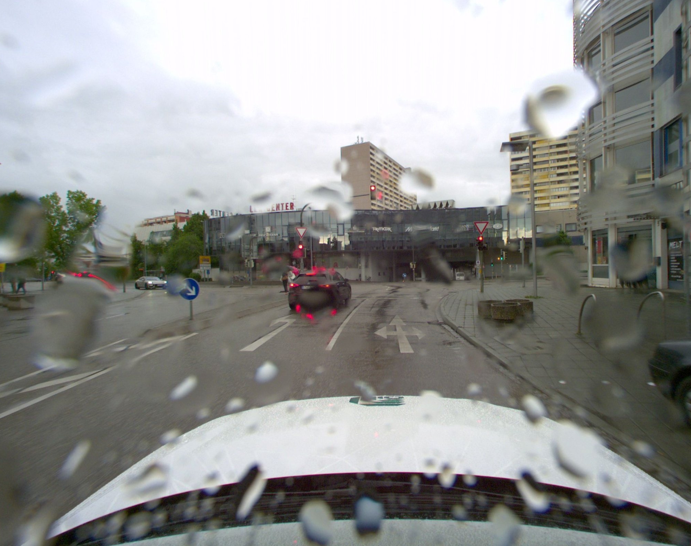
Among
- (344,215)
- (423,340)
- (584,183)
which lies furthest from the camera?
(344,215)

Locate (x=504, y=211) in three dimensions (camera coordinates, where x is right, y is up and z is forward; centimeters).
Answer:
(2764, 1035, 5489)

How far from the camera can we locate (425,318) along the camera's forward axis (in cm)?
1004

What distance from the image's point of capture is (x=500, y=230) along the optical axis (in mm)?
55320

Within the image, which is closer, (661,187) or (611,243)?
(661,187)

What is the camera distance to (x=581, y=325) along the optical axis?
23.1 feet

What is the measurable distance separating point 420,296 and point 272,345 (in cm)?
1102

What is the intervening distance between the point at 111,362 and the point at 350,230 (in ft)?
173

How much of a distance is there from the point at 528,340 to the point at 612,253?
14570 mm

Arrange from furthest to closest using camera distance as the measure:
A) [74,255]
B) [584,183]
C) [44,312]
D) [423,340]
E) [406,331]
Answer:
1. [74,255]
2. [584,183]
3. [44,312]
4. [406,331]
5. [423,340]

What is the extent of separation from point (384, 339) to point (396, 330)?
3.05ft

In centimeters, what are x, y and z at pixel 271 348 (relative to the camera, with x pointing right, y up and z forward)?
(-137, -143, 657)

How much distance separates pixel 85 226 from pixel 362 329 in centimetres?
3356

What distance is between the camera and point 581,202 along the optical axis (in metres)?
18.1

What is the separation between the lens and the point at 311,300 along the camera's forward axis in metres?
12.0

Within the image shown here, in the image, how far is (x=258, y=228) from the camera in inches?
2395

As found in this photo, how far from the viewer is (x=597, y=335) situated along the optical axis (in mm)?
6127

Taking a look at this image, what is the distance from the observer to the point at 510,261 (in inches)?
2415

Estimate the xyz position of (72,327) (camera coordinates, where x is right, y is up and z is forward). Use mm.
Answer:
(-7775, -1554, 10328)

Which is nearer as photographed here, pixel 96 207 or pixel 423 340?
pixel 423 340

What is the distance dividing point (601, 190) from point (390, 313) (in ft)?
46.6

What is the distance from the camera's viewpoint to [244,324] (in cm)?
950

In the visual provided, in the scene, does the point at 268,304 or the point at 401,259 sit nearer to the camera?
the point at 268,304
